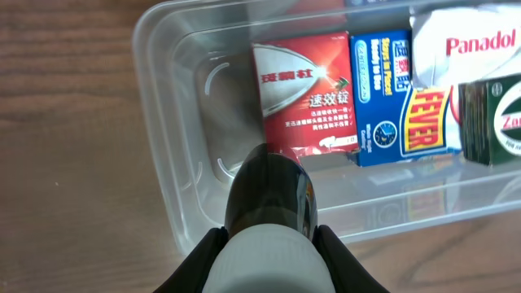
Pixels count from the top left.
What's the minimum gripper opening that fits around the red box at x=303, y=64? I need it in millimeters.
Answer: Close to 68 mm.
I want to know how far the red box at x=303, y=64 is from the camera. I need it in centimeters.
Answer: I'd estimate 18.9 cm.
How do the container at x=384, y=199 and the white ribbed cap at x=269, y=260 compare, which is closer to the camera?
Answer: Closer: the white ribbed cap
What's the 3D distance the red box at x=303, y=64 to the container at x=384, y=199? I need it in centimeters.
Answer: It comes to 14.7 cm.
